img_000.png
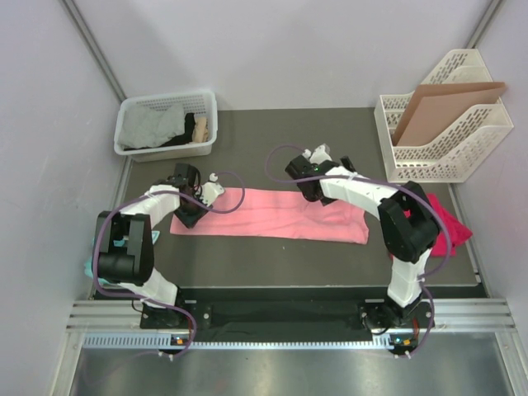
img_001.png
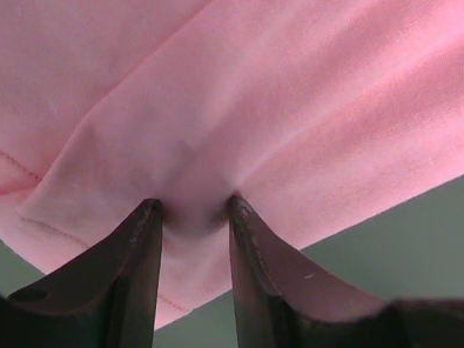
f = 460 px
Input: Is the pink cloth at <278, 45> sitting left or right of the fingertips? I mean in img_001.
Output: Right.
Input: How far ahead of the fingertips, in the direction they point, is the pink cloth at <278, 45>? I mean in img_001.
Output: 0.4 in.
